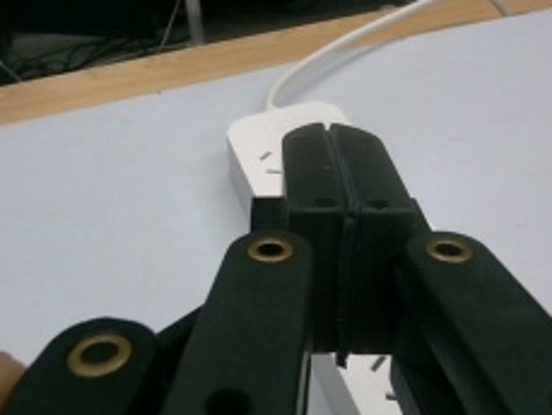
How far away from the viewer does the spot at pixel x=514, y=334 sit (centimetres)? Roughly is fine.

Approx. 6cm.

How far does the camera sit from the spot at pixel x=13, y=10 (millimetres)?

Approx. 1820mm.

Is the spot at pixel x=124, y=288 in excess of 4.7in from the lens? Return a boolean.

True

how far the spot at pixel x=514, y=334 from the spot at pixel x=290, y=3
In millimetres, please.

Approx. 2273mm.

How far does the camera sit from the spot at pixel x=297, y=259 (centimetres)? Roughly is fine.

Approx. 8cm.

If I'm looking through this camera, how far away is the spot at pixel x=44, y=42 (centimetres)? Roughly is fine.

Approx. 202cm.

